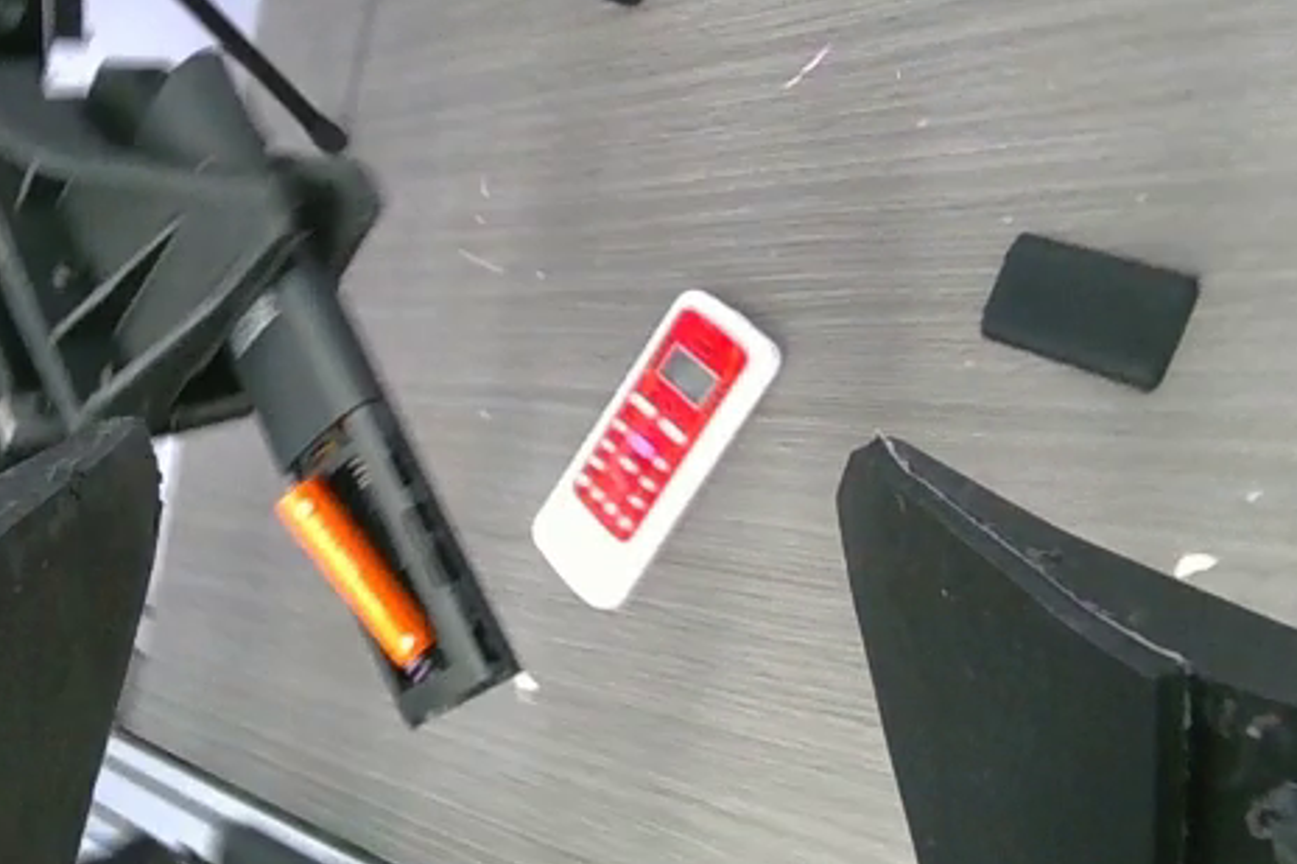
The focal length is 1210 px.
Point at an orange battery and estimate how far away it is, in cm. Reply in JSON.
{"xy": [311, 513], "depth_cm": 25.1}
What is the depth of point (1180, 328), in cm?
38.1
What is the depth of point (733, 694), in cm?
46.7
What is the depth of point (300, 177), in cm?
25.7
